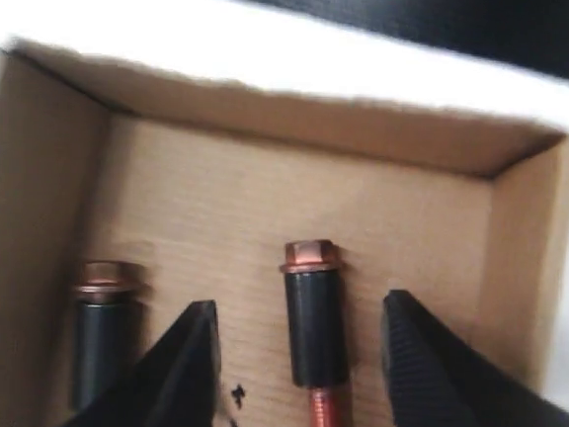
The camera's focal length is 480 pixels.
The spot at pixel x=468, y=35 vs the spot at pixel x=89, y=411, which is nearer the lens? The spot at pixel x=89, y=411, I think.
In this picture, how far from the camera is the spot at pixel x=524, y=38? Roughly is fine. Around 192 millimetres.
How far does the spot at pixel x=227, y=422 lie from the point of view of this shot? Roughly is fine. 186 millimetres from the camera.
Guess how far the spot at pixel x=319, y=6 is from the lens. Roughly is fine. About 198 millimetres from the camera.
